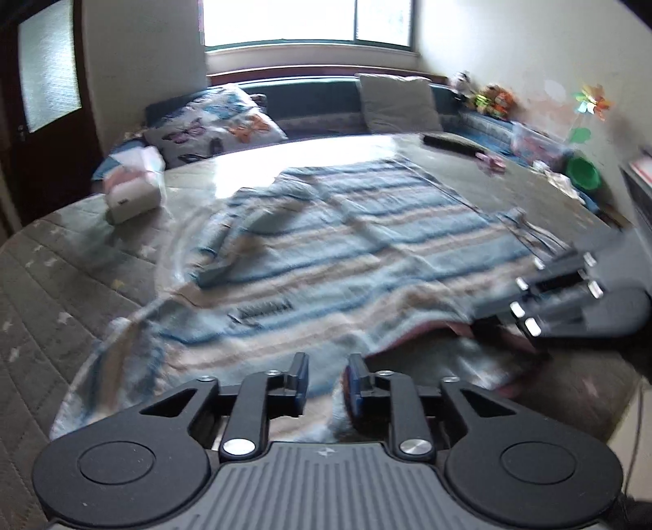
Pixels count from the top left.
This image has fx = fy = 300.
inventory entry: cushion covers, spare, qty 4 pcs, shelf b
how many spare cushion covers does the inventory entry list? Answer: 4 pcs
I want to know how far the point at (332, 239) is from the camera. I need it in m. No need to be exact. Answer: The point at (332, 239) sits about 0.33 m away.
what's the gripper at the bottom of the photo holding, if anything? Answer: it doesn't seem to be holding anything, its jaws are open in front of the striped cloth.
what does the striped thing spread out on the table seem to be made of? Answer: soft woven fabric
Tell me the distance from the camera to the striped garment near (346, 253). I need it in m. No need to be exact. Answer: It's 0.31 m away.
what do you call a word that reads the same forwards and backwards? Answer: it's called a palindrome.
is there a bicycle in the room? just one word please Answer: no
